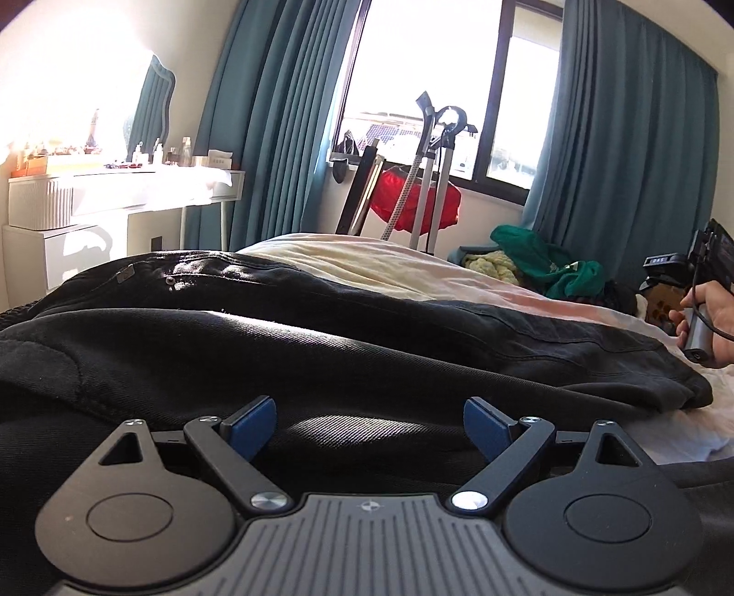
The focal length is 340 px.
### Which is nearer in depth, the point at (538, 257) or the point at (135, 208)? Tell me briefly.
Looks like the point at (135, 208).

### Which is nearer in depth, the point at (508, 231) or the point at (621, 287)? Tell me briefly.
Looks like the point at (621, 287).

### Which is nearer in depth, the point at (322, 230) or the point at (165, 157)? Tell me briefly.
Looks like the point at (165, 157).

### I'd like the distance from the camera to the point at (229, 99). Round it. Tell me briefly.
Estimated at 1.6 m.

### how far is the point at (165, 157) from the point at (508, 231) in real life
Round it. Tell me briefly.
Roughly 1.7 m.

